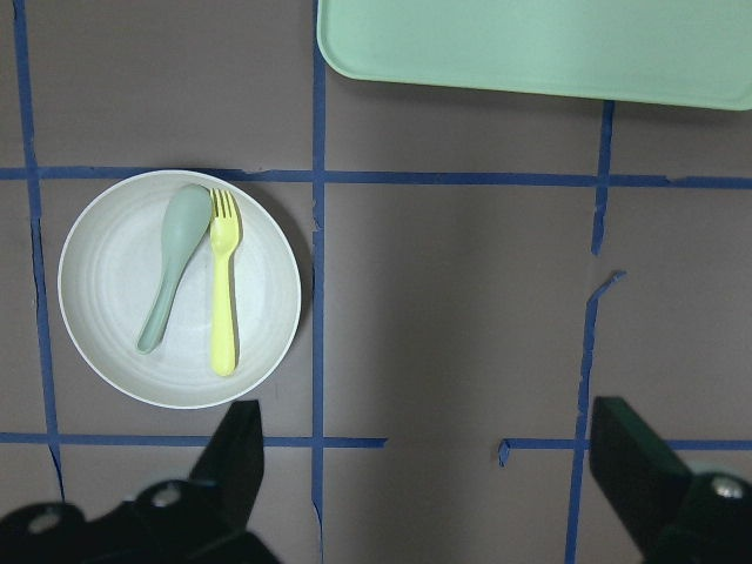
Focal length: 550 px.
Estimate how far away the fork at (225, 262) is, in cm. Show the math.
True size ~ 15.8 cm
Edge pixels: (225, 190), (225, 375)
Size in pixels = 375 - 190 = 185 px
Depth = focal length * true size / size in pixels = 550 * 15.8 / 185 = 47.0 cm
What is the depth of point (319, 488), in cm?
50.7
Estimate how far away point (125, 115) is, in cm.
45.1
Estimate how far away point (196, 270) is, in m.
0.475
